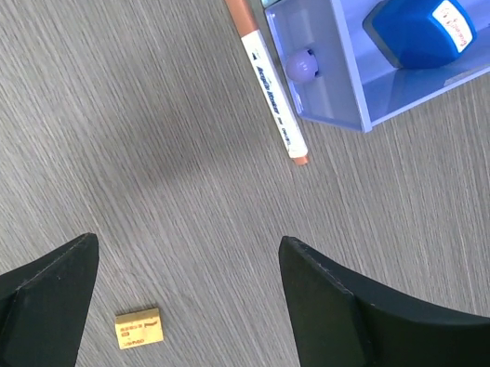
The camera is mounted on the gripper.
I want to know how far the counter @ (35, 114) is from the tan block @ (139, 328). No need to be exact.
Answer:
16cm
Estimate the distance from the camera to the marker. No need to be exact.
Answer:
23cm
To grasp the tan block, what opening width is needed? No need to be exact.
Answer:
3cm
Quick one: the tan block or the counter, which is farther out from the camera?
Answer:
The tan block
